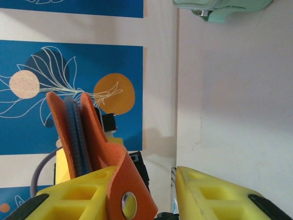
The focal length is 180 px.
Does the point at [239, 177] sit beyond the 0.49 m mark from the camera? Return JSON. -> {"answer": false}
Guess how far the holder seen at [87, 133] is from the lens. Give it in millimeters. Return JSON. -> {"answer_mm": 94}
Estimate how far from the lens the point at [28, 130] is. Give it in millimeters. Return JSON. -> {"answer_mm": 656}
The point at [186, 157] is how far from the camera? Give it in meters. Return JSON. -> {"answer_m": 0.60}
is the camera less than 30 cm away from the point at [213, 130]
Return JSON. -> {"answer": false}
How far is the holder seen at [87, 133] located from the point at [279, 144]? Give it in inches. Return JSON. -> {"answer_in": 11}
